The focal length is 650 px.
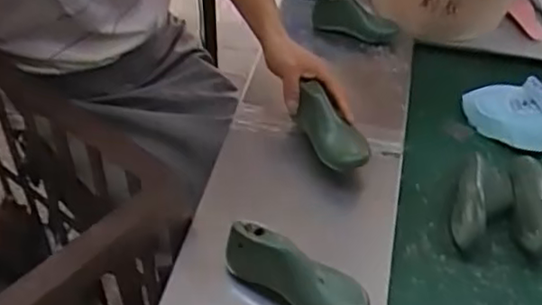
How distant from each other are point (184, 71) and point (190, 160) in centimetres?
16.6

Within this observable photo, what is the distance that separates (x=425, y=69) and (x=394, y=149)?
218 mm

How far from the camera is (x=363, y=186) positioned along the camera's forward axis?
0.872 metres

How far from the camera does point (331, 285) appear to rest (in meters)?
0.692

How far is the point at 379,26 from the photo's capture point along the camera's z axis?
106.1cm

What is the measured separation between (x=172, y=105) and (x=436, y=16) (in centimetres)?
44.5

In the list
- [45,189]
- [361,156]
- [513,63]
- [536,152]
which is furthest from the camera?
[45,189]

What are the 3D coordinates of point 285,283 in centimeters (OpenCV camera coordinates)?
(1.6, 14.3, 70.9)

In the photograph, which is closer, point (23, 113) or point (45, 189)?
point (23, 113)

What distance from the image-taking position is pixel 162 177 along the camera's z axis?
30.23 inches

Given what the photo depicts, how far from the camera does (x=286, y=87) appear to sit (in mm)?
899

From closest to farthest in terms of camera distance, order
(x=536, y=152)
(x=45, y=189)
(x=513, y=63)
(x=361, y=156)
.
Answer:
(x=361, y=156) → (x=536, y=152) → (x=513, y=63) → (x=45, y=189)

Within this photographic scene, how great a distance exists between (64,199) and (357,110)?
528mm

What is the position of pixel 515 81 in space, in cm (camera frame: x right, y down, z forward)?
(37.7, -10.9, 99.2)

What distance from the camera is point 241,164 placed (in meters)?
0.930

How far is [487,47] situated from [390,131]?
0.882 feet

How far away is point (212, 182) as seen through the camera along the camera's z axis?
0.926 m

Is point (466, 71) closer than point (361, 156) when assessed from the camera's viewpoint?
No

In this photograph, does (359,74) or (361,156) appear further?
(359,74)

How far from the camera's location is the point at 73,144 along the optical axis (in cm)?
92.6

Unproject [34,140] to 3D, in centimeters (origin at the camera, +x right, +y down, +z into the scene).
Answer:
(-38.2, -2.0, 106.6)

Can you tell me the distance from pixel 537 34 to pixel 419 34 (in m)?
0.206

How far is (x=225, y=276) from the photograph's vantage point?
0.728 meters
